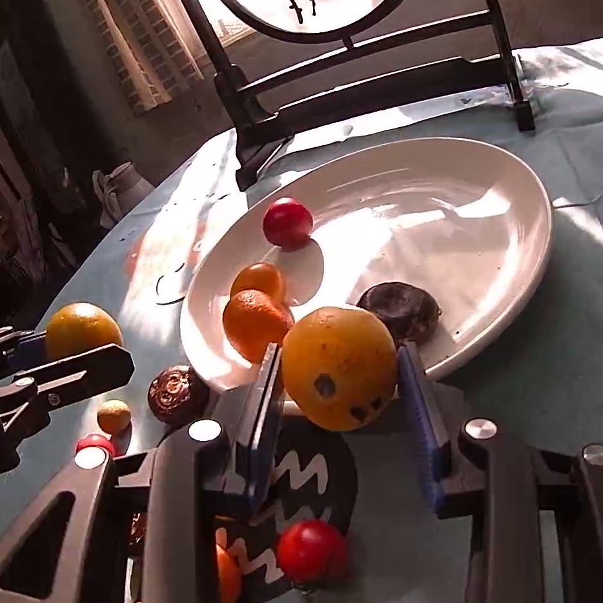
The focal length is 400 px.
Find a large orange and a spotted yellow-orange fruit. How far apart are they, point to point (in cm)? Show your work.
Large orange: at (254, 321), depth ≈ 21.1 cm
Spotted yellow-orange fruit: at (341, 353), depth ≈ 10.7 cm
Offset in the image plane ≈ 4.9 cm
Depth offset = 21.1 − 10.7 = 10.4 cm
Distance = √(offset in the image plane² + depth offset²) = √(4.9² + 10.4²) = 11.5 cm
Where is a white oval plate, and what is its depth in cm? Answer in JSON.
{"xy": [448, 216], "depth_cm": 28.1}
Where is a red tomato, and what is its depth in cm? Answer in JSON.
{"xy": [312, 549], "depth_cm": 12.3}
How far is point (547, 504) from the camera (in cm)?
6.2
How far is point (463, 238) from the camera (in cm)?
25.6
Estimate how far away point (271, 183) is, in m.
0.436
